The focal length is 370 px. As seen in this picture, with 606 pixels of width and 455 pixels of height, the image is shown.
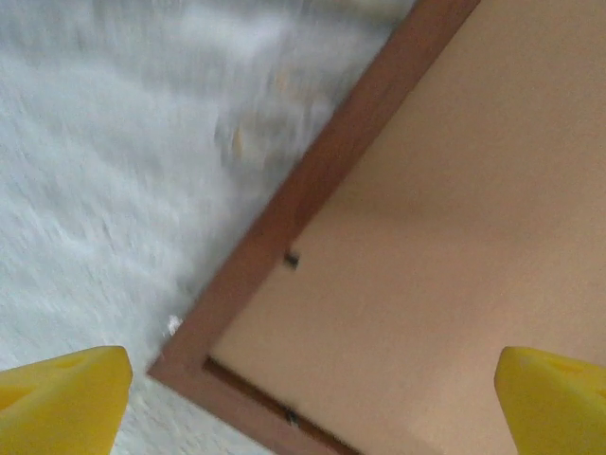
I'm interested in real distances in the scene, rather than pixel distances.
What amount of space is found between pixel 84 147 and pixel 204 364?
9.4cm

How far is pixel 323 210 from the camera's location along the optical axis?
14.2cm

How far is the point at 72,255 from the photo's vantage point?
0.14 metres

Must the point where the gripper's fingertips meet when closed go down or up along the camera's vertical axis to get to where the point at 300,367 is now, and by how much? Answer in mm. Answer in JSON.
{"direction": "down", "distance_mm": 23}

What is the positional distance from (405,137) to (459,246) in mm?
48

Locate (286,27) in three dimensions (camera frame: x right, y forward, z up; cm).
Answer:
(-0.7, 12.8, 6.9)

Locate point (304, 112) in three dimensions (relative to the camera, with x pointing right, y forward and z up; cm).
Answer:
(-0.1, 13.4, 4.2)

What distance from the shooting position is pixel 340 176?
13.2 centimetres

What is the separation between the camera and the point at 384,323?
153 mm

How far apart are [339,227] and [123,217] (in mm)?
82

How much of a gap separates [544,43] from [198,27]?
0.402 feet

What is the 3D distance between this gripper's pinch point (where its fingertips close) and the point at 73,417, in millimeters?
52

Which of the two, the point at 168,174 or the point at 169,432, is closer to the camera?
the point at 168,174

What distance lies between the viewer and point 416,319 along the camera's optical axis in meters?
0.15

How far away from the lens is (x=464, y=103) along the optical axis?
0.14 meters

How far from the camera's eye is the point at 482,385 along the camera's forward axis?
0.16 metres

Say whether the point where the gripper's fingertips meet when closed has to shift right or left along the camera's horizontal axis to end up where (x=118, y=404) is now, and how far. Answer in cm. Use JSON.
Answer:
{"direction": "left", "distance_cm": 4.8}

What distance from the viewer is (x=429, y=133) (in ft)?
0.45

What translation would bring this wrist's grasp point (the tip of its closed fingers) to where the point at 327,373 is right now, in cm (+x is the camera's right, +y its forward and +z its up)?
(0.7, 6.4, -2.7)

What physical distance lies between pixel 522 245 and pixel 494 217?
0.67 inches

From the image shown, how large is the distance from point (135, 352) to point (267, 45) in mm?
130

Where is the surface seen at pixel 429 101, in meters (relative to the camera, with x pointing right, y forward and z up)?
(0.044, 0.135, 0.046)

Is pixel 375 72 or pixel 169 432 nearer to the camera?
pixel 375 72

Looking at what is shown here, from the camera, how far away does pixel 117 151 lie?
0.14 metres
